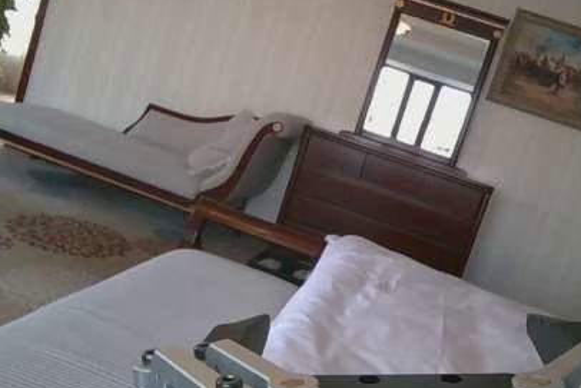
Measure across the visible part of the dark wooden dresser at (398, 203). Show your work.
Physical size ~ 112.4 cm
Edge pixels: (293, 171), (478, 228)
Apparent size = sqrt((478 - 293)**2 + (228 - 171)**2) = 194 px
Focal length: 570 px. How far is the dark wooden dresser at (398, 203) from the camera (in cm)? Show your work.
Depth = focal length * physical size / apparent size = 570 * 112.4 / 194 = 330.2 cm
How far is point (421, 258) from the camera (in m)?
3.30
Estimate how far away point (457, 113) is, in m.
3.63
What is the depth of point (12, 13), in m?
4.75
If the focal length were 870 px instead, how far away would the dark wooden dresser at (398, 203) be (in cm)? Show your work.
Depth = focal length * physical size / apparent size = 870 * 112.4 / 194 = 504.1 cm
